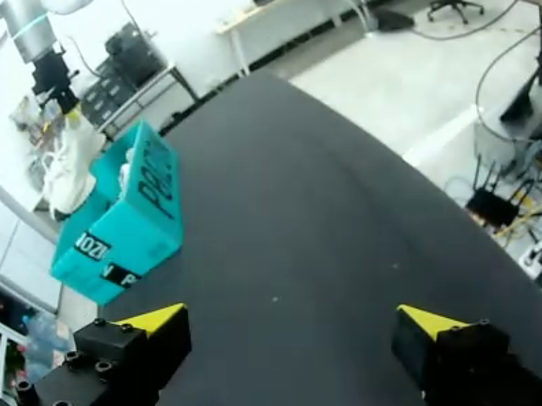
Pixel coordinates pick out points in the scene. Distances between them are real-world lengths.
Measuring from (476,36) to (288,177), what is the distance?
8.216 feet

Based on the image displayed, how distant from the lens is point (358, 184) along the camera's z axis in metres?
0.424

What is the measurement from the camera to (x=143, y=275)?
1.812ft

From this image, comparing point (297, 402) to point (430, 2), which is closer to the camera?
point (297, 402)

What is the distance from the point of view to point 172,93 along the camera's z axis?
2980 mm

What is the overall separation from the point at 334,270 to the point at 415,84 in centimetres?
186.5

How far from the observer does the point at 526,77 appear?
1.217m

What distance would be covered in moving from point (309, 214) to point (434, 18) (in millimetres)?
3033

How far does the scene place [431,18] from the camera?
2.170 metres

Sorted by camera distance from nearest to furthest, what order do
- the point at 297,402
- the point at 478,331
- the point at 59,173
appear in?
1. the point at 478,331
2. the point at 297,402
3. the point at 59,173

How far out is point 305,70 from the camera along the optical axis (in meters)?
2.625

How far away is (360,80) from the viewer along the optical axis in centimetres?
205.9

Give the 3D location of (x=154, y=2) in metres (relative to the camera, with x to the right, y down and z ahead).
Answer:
(-1.242, -2.038, 2.270)

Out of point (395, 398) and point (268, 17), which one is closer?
point (395, 398)

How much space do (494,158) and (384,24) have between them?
7.442 ft

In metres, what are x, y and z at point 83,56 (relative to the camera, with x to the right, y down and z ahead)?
(-2.028, -1.520, 2.308)

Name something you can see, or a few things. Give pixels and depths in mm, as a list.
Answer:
- shoe (66, 166): 463 mm
- shoebox (129, 222): 469 mm

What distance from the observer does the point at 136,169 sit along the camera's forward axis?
54.2 centimetres
